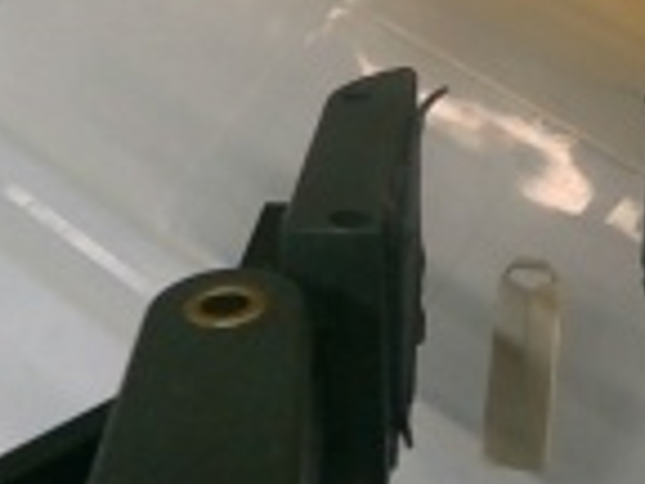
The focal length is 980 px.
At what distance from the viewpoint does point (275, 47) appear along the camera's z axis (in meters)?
0.23

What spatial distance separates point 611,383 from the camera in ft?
0.66

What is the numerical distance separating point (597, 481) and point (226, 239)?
0.10 metres

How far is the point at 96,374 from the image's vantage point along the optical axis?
21.9 cm

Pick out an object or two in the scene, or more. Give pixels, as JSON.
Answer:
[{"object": "clear plastic drawer", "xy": [185, 64]}]

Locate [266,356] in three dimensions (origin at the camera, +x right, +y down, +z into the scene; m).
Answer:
(-0.004, 0.008, 0.069)

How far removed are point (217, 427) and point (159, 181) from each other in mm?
173

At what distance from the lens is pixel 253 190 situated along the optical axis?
0.23 meters

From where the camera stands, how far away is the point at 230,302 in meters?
0.08

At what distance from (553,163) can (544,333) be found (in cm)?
5.2

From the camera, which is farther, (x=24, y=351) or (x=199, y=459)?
(x=24, y=351)

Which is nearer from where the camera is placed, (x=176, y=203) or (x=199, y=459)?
(x=199, y=459)

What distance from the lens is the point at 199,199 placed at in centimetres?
22.9

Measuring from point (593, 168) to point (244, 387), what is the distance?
0.17m

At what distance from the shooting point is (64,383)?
0.22 m

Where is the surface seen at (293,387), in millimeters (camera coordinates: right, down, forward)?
(-2, 9, 66)

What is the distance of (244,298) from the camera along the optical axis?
76mm
